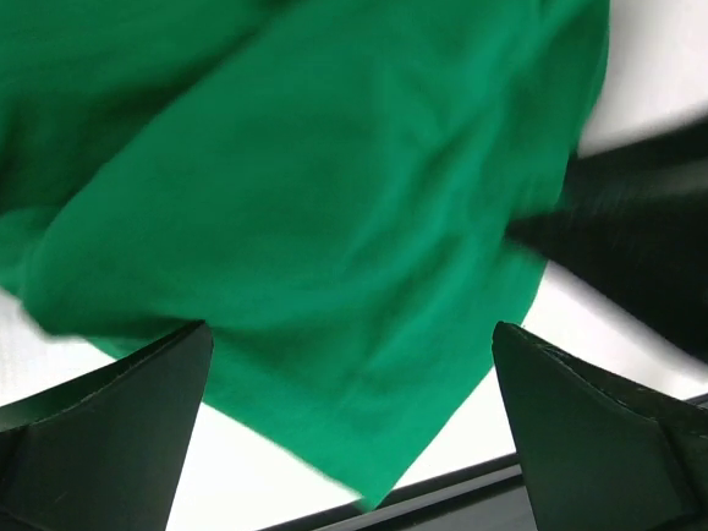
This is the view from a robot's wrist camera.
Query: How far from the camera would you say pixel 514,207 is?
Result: about 8.9 inches
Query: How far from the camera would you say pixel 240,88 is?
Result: about 5.8 inches
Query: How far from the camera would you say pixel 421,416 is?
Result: about 9.7 inches
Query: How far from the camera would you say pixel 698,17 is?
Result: about 11.2 inches
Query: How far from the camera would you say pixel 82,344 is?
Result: about 6.8 inches
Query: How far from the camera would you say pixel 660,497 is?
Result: about 2.6 inches
